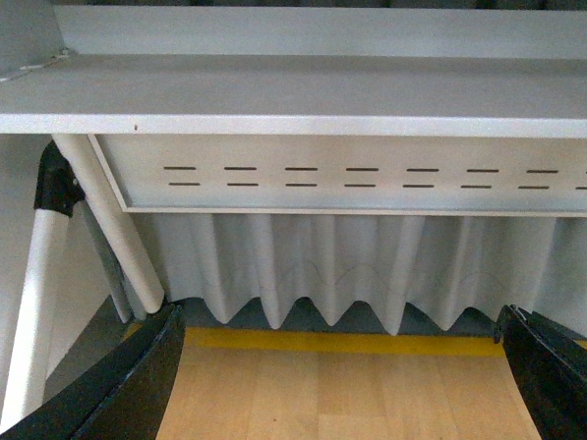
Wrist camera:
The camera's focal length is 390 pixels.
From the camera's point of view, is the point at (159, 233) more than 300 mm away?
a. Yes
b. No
a
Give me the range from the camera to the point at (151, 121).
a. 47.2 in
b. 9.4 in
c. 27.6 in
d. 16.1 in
d
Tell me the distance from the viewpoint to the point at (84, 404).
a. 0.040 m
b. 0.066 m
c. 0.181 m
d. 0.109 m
b
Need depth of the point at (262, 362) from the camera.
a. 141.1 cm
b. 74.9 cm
b
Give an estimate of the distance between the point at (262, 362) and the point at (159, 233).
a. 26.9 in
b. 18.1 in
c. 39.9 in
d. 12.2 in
d
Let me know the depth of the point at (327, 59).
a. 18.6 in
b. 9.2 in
a
